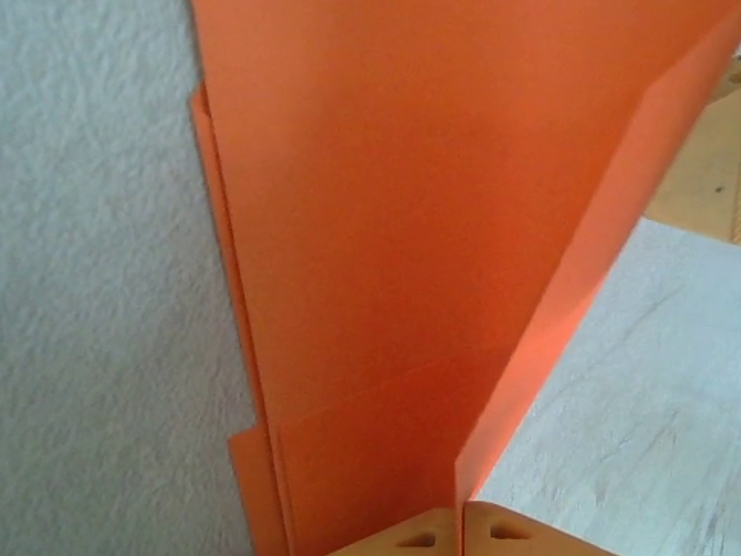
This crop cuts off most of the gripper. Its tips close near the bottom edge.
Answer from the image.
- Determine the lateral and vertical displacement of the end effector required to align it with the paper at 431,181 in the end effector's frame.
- Adjust 0 centimeters to the left and 5 centimeters up.
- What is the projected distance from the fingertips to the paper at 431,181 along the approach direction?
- Close to 2 centimeters.
